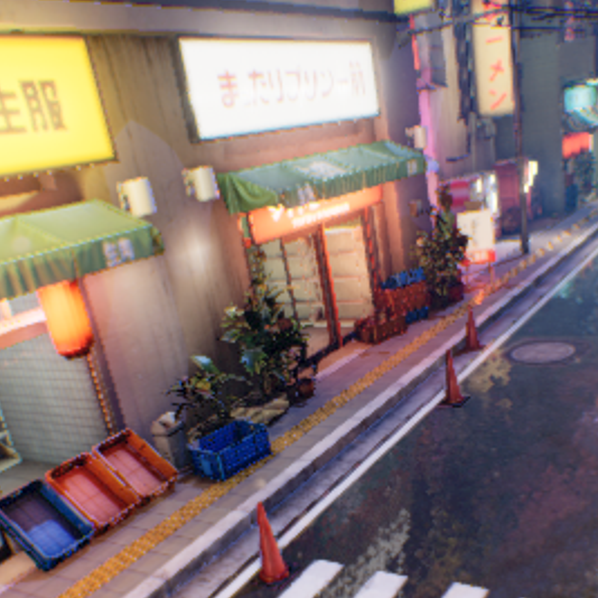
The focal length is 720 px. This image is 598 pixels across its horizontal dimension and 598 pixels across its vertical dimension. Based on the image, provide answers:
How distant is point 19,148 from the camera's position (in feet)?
27.3

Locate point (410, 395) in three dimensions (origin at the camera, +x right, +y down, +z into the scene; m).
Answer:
(1.82, 1.60, 11.37)

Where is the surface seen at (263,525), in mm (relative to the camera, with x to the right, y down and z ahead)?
(-349, 2262, 6848)

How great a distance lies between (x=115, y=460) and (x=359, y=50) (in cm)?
919

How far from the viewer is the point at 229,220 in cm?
1138

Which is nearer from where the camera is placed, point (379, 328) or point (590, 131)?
point (379, 328)

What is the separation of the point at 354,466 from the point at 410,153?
761cm

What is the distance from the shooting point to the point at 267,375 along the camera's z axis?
11089 millimetres

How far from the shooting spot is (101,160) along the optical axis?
9252mm

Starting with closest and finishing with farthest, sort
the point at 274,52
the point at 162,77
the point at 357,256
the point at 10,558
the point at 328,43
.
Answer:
the point at 10,558, the point at 162,77, the point at 274,52, the point at 328,43, the point at 357,256

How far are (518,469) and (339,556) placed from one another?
8.54 ft

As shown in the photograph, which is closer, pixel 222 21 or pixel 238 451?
pixel 238 451

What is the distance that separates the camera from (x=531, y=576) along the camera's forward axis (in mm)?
6178

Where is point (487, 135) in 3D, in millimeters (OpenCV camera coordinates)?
(6027, -4941, 23680)

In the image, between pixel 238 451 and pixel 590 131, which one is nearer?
pixel 238 451

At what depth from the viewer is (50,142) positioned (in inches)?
341

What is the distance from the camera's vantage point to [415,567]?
666cm

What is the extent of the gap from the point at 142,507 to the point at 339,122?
8.10 meters

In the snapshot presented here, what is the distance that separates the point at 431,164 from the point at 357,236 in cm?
663

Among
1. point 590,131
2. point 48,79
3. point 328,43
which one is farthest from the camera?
point 590,131

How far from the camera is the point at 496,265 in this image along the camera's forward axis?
19280mm

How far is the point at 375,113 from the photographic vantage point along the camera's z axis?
14886 millimetres

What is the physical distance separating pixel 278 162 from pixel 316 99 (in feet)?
4.91
